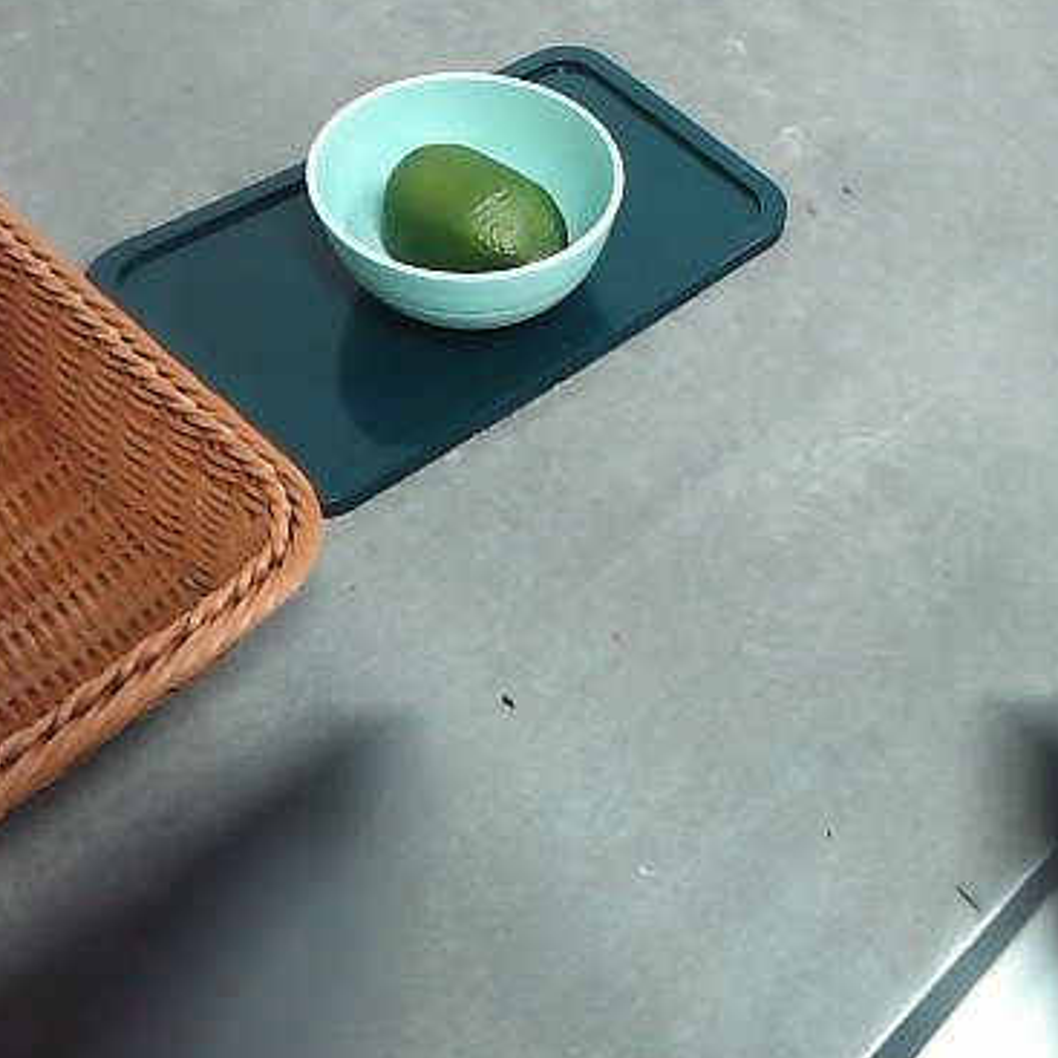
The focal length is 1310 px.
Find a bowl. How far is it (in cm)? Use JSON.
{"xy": [526, 125], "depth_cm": 54.6}
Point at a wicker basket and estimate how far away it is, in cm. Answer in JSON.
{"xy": [122, 529], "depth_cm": 45.4}
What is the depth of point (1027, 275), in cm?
58.9
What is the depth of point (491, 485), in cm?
48.9
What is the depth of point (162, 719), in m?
0.420
